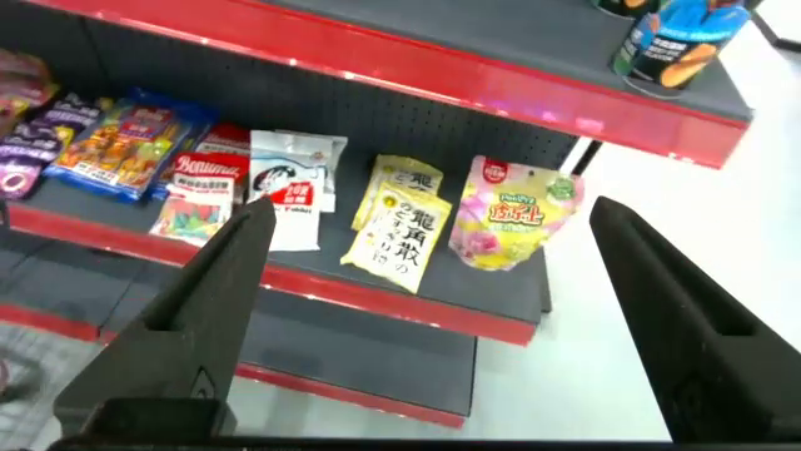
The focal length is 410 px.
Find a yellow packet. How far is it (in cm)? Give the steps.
Location: (391, 251)
Opposite edges: (367, 220), (434, 249)
Span in the image = sqrt((434 - 367)^2 + (249 - 220)^2) = 73 px
True span ≈ 12.0 cm
Distance = focal length * true span / span in the image = 410 * 12.0 / 73 = 67.4 cm
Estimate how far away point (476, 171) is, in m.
0.573
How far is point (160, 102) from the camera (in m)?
0.767
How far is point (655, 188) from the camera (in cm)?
168.2
